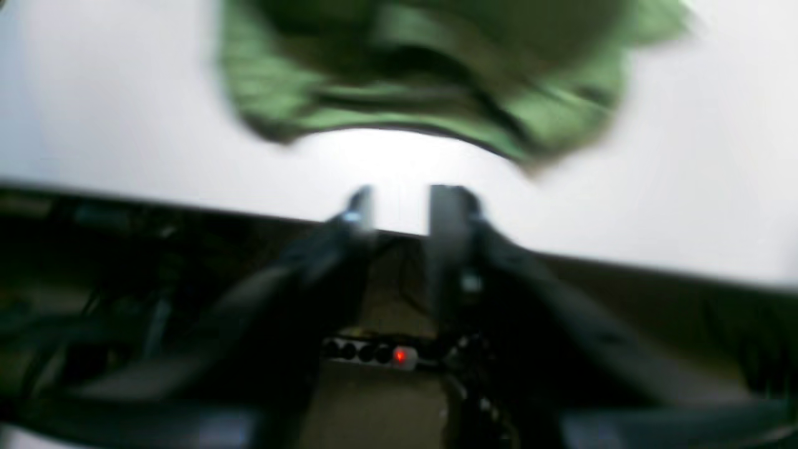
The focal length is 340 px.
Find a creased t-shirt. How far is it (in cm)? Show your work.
Pixel: (491, 72)
Edge pixels: (226, 80), (623, 80)
Size in pixels = 623 - 226 = 397 px
True size ≈ 23.5 cm
Depth = focal length * true size / size in pixels = 340 * 23.5 / 397 = 20.1 cm
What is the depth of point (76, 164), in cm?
20.0
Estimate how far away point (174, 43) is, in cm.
22.0
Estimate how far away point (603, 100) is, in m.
0.19
